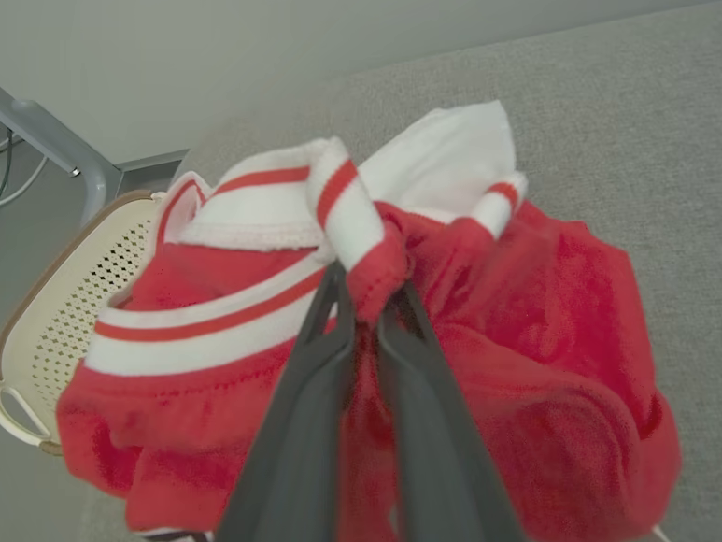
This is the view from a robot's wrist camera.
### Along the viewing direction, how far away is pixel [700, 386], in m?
Around 0.158 m.

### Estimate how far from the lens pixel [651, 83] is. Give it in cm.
Around 21.6 cm.

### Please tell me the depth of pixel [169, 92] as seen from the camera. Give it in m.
Around 0.645 m.

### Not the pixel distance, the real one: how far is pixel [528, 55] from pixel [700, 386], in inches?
Around 7.6 in.

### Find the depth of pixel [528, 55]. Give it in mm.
Around 254 mm.

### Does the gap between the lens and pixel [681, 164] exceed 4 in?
Yes.

